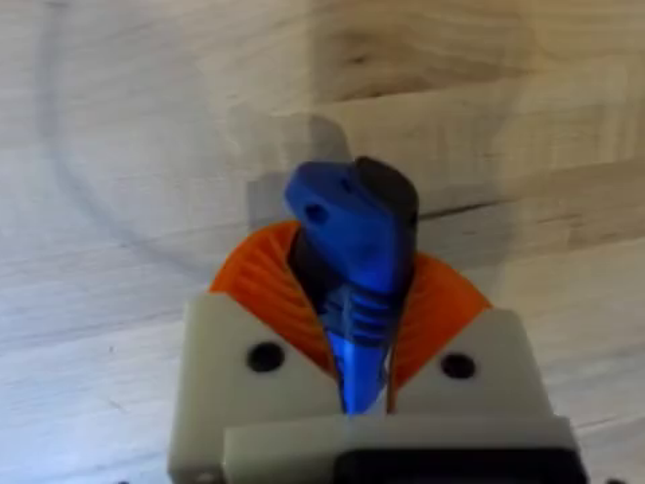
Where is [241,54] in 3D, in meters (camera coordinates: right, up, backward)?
(-0.031, 0.072, -0.189)

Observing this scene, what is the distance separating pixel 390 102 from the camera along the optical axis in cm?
20.4

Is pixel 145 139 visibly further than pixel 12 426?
No

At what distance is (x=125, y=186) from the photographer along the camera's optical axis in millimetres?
208

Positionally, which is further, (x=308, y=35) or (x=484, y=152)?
(x=484, y=152)

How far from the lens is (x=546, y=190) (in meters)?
0.231

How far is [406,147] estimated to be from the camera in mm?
213

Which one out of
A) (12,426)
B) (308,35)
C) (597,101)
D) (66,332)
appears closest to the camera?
(308,35)

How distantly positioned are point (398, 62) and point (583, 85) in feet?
0.283

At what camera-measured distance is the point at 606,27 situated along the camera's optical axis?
19.9 centimetres

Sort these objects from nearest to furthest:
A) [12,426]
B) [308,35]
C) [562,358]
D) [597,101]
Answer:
1. [308,35]
2. [597,101]
3. [12,426]
4. [562,358]

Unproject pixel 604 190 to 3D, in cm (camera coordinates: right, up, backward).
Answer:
(14.1, 2.6, -23.5)

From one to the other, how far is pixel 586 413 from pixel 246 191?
0.264 m

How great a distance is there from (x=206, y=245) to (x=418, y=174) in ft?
0.330

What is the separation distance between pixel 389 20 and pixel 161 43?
0.086m

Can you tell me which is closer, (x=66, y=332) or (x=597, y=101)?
(x=597, y=101)

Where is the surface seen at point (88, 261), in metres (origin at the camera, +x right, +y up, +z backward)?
(-0.101, -0.008, -0.221)

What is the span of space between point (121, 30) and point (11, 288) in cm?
12.2

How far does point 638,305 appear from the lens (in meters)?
0.273

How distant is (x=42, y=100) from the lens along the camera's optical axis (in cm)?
19.0

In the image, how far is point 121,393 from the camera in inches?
10.13

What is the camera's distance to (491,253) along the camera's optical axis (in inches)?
9.62

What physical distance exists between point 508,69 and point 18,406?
10.98 inches
